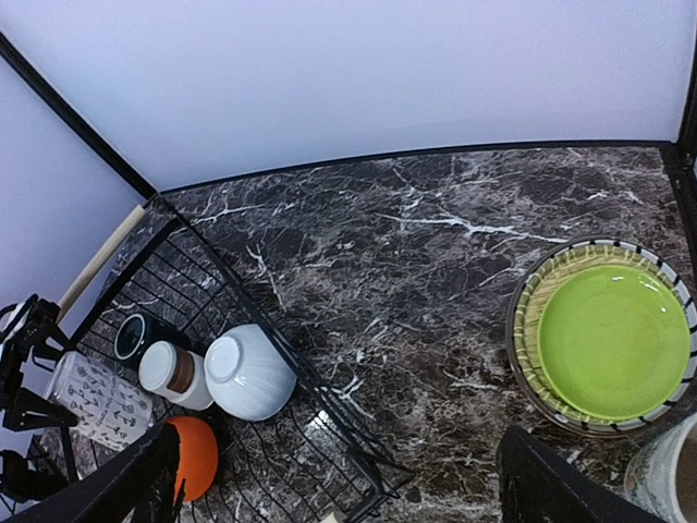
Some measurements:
Up or down: where is the orange bowl seen at column 197, row 469 in the image relative to the lime-green plate seen at column 613, row 335? Down.
Looking at the picture, would you say the lime-green plate seen at column 613, row 335 is left or right of the mug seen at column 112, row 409? Right.
If the robot picked up the orange bowl seen at column 197, row 469, would it need to carry it left or right to reach the lime-green plate seen at column 613, row 335? Right.
